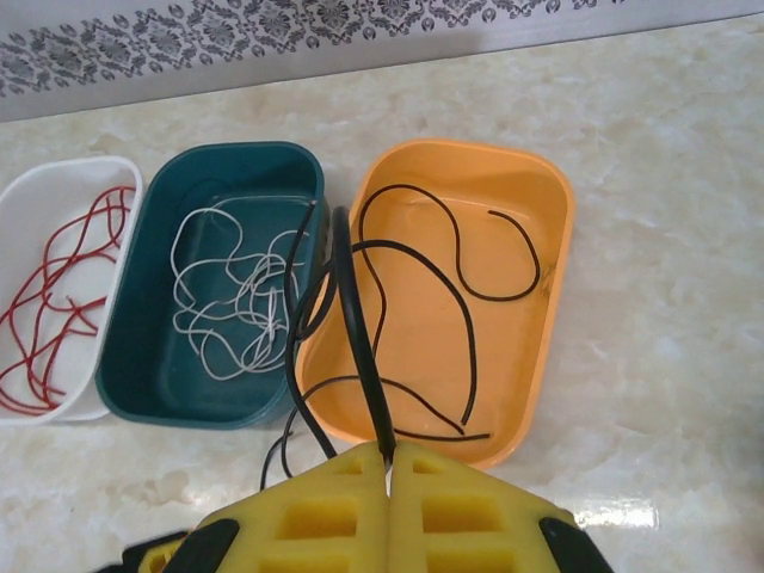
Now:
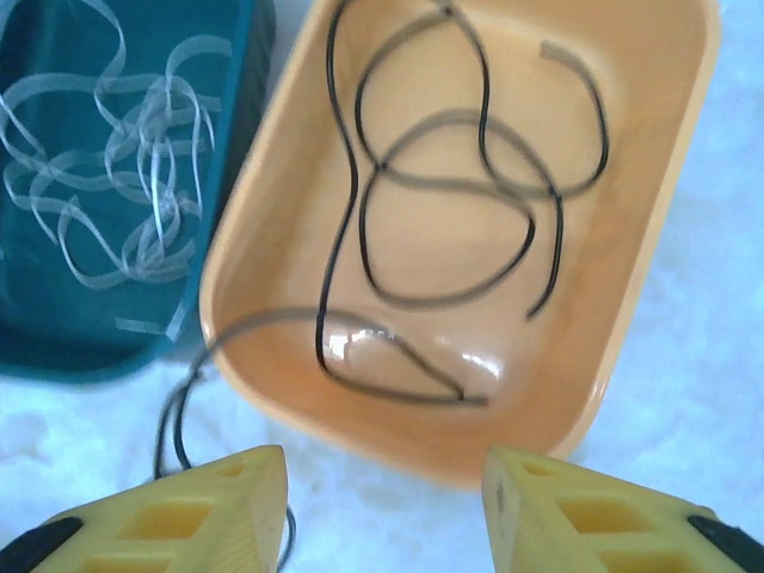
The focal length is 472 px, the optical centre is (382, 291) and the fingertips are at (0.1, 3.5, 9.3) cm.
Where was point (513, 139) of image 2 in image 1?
[479, 267]
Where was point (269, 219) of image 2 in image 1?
[333, 323]
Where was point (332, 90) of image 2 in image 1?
[364, 250]
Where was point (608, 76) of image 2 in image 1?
[533, 226]
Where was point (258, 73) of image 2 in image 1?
[322, 244]
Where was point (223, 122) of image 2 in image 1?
[305, 274]
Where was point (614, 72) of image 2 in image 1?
[536, 223]
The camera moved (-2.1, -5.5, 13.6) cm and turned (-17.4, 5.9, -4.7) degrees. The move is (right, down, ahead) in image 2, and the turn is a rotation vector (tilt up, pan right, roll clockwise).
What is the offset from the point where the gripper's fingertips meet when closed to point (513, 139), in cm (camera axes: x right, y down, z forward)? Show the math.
Match in image 1: (479, 267)
Lens distortion: small
Corrected for the turn = (479, 267) rotated by (17.4, -5.9, 4.7) degrees = (441, 125)
Parallax in x = 441 - 513 = -72 px
Pixels from centre = 441 - 382 = 59 px
Depth = (focal length · move right - pixels from centre · move ahead) / parallax = (472 · (-2.1) - 59 · 13.6) / (-72) = (-991.2 - 802.4) / (-72) = -1793.6 / (-72) = 24.9 cm
Right of the camera = (x - centre x) · depth / focal length = (513 - 382) · 24.9 / 472 = 6.9 cm
Down from the camera = (y - centre y) · depth / focal length = (139 - 291) · 24.9 / 472 = -8.0 cm
Offset = (right, down, depth) - fingertips = (6.9, -8.0, 24.9) - (0.1, 3.5, 9.3) = (6.8, -11.5, 15.6) cm
Between the fingers? no
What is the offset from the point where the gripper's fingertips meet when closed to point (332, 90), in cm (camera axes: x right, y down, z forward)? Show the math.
Match in image 1: (364, 250)
Lens distortion: small, but the parallax is too slight for a reliable depth
Depth by eye ≈ 22.2 cm
Right of the camera ≈ -2.4 cm
Down from the camera ≈ -9.6 cm
Offset = (right, down, depth) - fingertips = (-2.4, -9.6, 22.2) - (0.1, 3.5, 9.3) = (-2.5, -13.1, 12.9) cm
Between the fingers? no
